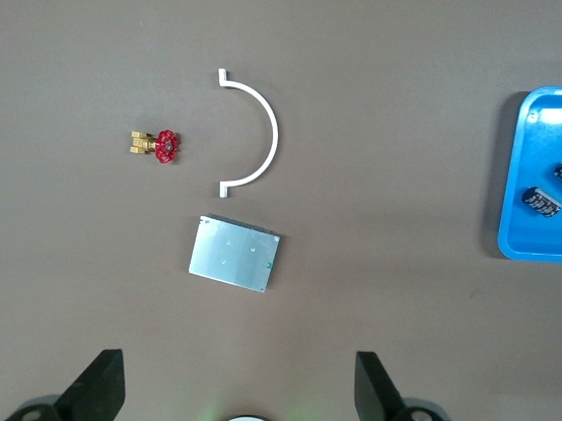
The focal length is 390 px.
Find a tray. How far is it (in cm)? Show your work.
Pixel: (550, 131)
Endpoints: (541, 88), (541, 260)
Apparent size = 260 - 88 = 172 px
True size ~ 26.1 cm
Depth = focal length * true size / apparent size = 390 * 26.1 / 172 = 59.2 cm
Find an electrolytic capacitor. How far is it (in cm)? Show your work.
Pixel: (535, 197)
Endpoints: (526, 191), (556, 212)
Apparent size = sqrt((556 - 526)**2 + (212 - 191)**2) = 37 px
True size ~ 5.5 cm
Depth = focal length * true size / apparent size = 390 * 5.5 / 37 = 58.0 cm
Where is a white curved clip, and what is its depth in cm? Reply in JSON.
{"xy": [225, 83], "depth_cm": 60.1}
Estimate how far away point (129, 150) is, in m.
0.651
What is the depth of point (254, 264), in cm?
63.7
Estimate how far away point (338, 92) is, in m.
0.614
